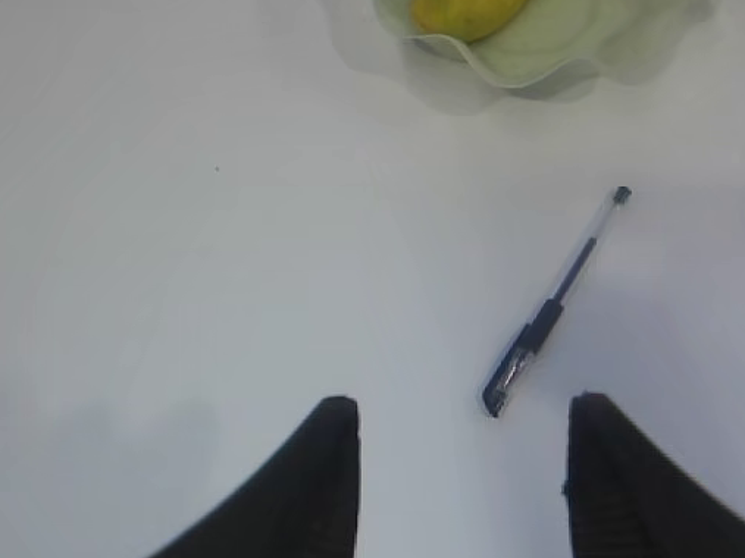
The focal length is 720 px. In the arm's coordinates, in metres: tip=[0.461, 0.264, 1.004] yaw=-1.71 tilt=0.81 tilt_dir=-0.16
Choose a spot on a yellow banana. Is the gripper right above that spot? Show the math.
Yellow banana: pixel (468, 5)
Spot straight below the gripper: (446, 545)
Offset right in the image: about 0.010 m
Offset up in the image: about 0.283 m
Image right, in the arm's axes = (cos(yaw), sin(yaw)) = (cos(-1.71), sin(-1.71)) = (-0.139, -0.990)
Image up, in the arm's axes = (-sin(yaw), cos(yaw)) = (0.990, -0.139)
Move = offset right * image right + offset up * image up = 0.010 * (-0.139, -0.990) + 0.283 * (0.990, -0.139) = (0.279, -0.049) m
Goal = tip + move = (0.461, 0.264) + (0.279, -0.049) = (0.740, 0.215) m
Distance to move = sqrt(0.279^2 + (-0.049)^2) = 0.283 m
Lined up (within 0.02 m)? 0.283 >= 0.02, so no
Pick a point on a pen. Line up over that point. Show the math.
Pen: pixel (526, 347)
Spot straight below the gripper: (446, 545)
Offset right in the image: about 0.040 m
Offset up in the image: about 0.092 m
Image right, in the arm's axes = (cos(yaw), sin(yaw)) = (cos(-1.71), sin(-1.71)) = (-0.139, -0.990)
Image up, in the arm's axes = (-sin(yaw), cos(yaw)) = (0.990, -0.139)
Move = offset right * image right + offset up * image up = 0.040 * (-0.139, -0.990) + 0.092 * (0.990, -0.139) = (0.086, -0.052) m
Goal = tip + move = (0.461, 0.264) + (0.086, -0.052) = (0.547, 0.212) m
Distance to move = sqrt(0.086^2 + (-0.052)^2) = 0.100 m
Lined up already (within 0.02 m)? 0.100 >= 0.02, so no
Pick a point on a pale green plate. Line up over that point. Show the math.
Pale green plate: pixel (614, 9)
Spot straight below the gripper: (446, 545)
Offset right in the image: about 0.106 m
Offset up in the image: about 0.321 m
Image right, in the arm's axes = (cos(yaw), sin(yaw)) = (cos(-1.71), sin(-1.71)) = (-0.139, -0.990)
Image up, in the arm's axes = (-sin(yaw), cos(yaw)) = (0.990, -0.139)
Move = offset right * image right + offset up * image up = 0.106 * (-0.139, -0.990) + 0.321 * (0.990, -0.139) = (0.303, -0.150) m
Goal = tip + move = (0.461, 0.264) + (0.303, -0.150) = (0.764, 0.114) m
Distance to move = sqrt(0.303^2 + (-0.150)^2) = 0.338 m
Lined up already (within 0.02 m)? 0.338 >= 0.02, so no
